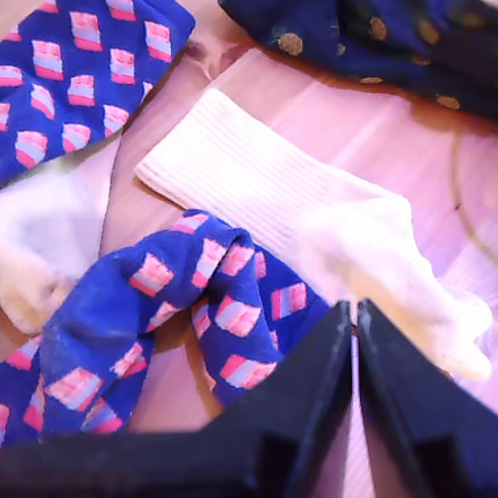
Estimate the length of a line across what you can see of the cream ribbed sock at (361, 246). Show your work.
Physical size ≈ 20.6 cm
Edge pixels: (169, 133), (490, 323)
Size in the image = √((490 - 169)² + (323 - 133)²) = 373 px
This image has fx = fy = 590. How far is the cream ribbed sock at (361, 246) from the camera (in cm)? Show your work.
Distance = focal length · physical size / size in the image = 590 · 20.6 / 373 = 32.6 cm
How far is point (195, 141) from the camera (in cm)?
34.6
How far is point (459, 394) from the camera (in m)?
0.09
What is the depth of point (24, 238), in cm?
26.9
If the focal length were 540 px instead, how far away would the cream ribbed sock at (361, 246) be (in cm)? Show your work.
Distance = focal length · physical size / size in the image = 540 · 20.6 / 373 = 29.8 cm
